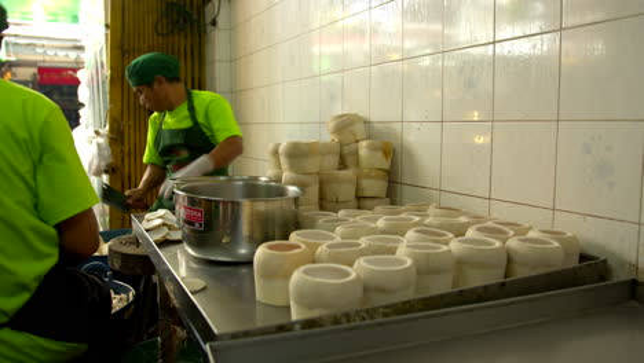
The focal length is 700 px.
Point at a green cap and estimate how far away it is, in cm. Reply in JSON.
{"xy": [152, 68], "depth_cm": 322.7}
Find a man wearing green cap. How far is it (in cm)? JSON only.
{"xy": [179, 128], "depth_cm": 342.8}
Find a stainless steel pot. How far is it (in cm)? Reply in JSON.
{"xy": [234, 216], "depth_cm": 199.4}
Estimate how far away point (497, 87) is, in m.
2.32
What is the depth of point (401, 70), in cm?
279.5
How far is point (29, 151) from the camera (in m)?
1.93
